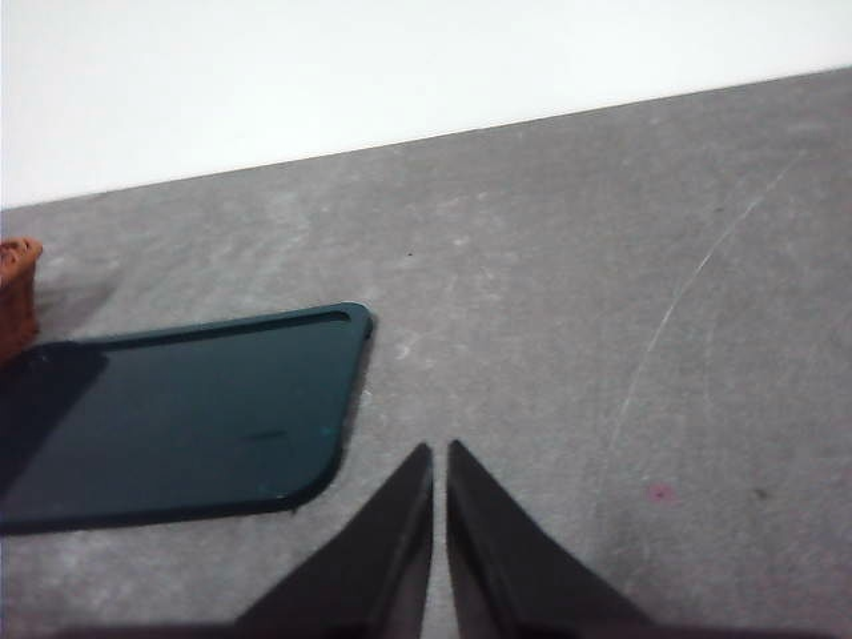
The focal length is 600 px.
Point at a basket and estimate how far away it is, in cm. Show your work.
Position in the image: (19, 252)
Edge pixels: (21, 238), (21, 350)
Span in the image = 350 − 238 = 112 px
Real span ≈ 8.4 cm
Depth = focal length × real span ÷ span in the image = 600 × 8.4 ÷ 112 = 45.0 cm
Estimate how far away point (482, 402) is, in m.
0.307
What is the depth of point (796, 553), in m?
0.212
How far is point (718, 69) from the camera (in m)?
0.638
